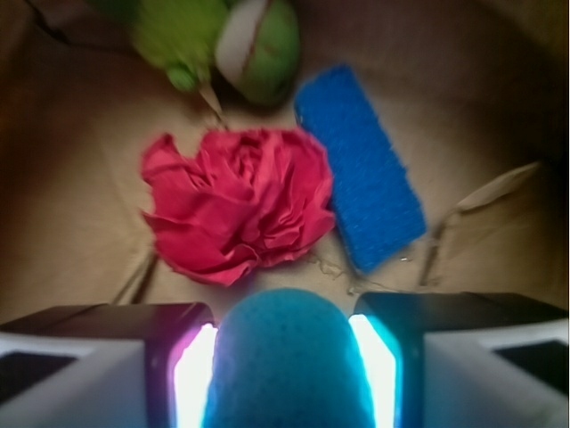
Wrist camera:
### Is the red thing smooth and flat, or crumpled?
The red thing is crumpled.

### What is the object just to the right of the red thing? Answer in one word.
Block

### Give me the depth of the surface at (36,182). Report lengths in centimeters.
Along the camera's viewing axis, the surface at (36,182) is 12.3 centimetres out.

### Compute the depth of the red wad seen at (236,205) in camera coordinates. Report lengths in centimeters.
Measured from the camera, the red wad seen at (236,205) is 7.6 centimetres away.

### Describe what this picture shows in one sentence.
A gripper with a teal rounded thing between its two sides is over a brown surface that holds a crumpled red wad, a fuzzy blue block and something green.

